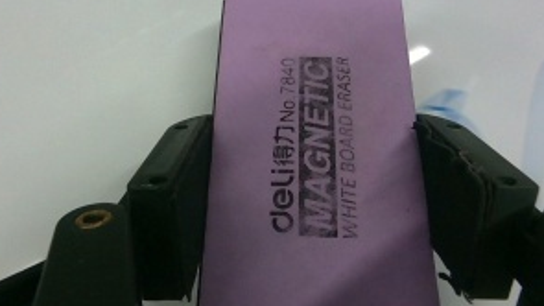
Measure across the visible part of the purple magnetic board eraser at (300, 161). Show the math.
Physical size: about 4.5 cm
Endpoints: (212, 161), (419, 161)
Size in pixels = 419 - 212 = 207 px
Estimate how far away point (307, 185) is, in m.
0.084
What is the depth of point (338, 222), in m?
0.082
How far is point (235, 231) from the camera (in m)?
0.081
